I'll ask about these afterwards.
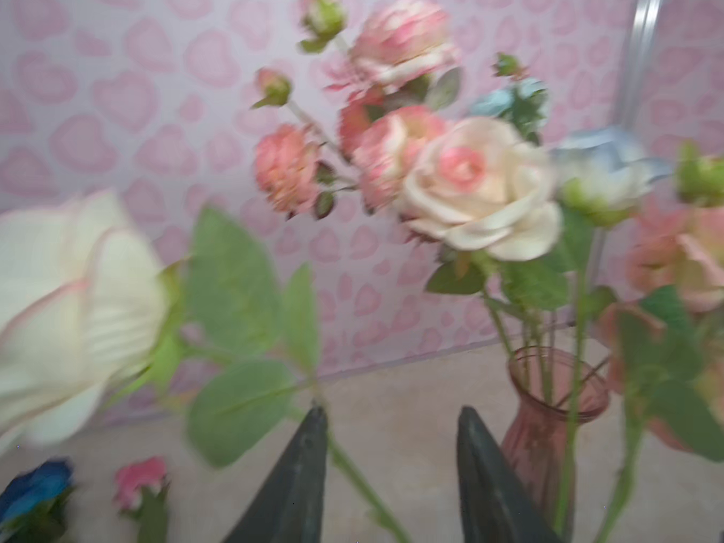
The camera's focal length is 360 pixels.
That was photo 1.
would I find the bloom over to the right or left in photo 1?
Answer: Right.
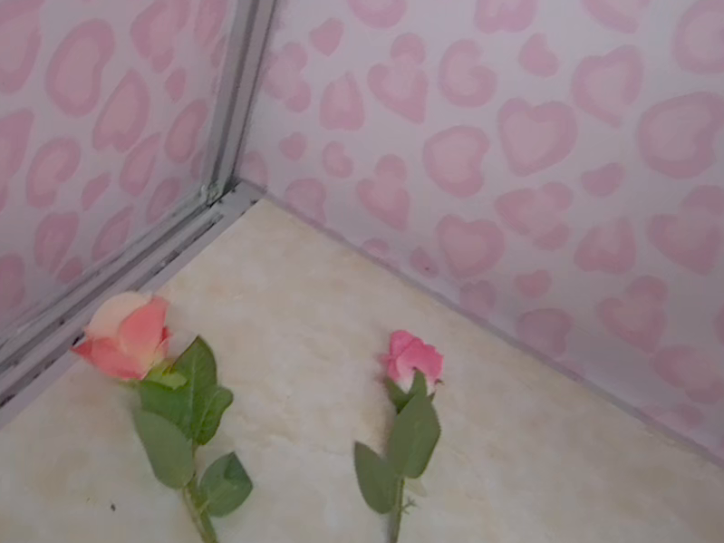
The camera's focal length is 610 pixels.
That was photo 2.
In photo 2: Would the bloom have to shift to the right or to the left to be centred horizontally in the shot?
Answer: Right.
